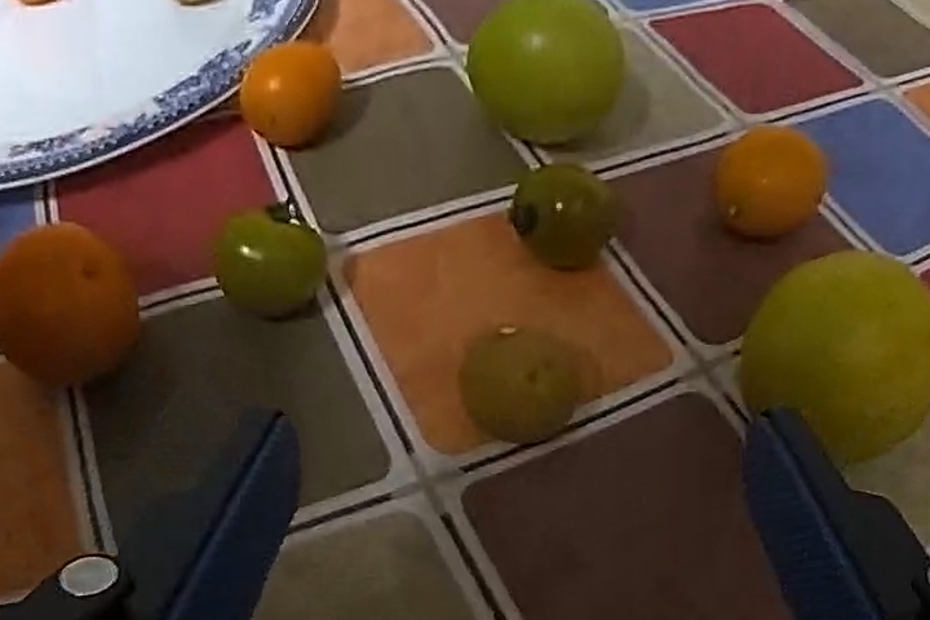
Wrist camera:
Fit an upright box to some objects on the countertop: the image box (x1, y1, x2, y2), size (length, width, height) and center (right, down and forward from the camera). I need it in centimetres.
- small green fruit: [212, 204, 328, 319], [2.8, 2.0, 2.4], [-5.1, -0.8, 20.3] cm
- small green fruit: [509, 163, 617, 271], [2.7, 1.8, 2.4], [2.6, -2.2, 21.6] cm

